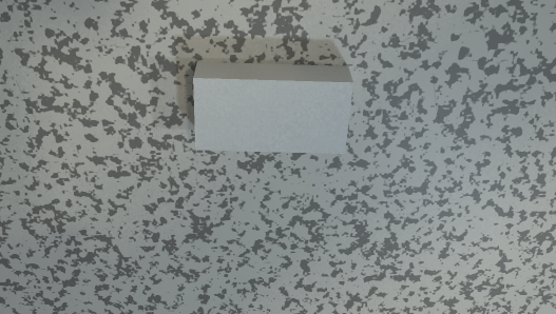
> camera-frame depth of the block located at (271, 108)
~8.2 in
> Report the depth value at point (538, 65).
~8.6 in
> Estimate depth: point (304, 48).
~8.4 in
